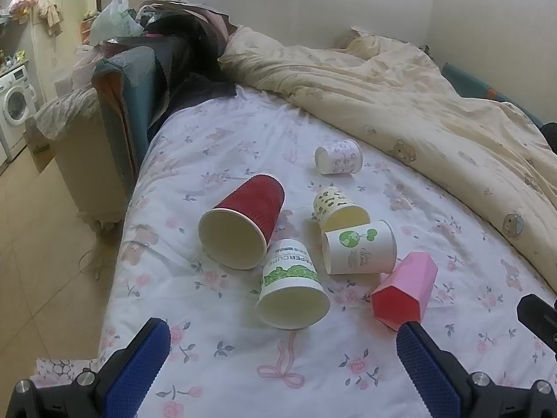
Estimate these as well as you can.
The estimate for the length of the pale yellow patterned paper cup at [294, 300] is 91 mm.
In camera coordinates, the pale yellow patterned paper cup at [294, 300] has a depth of 253 mm.
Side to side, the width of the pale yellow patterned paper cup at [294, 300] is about 62 mm.
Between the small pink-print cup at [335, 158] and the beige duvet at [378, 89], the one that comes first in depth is the small pink-print cup.
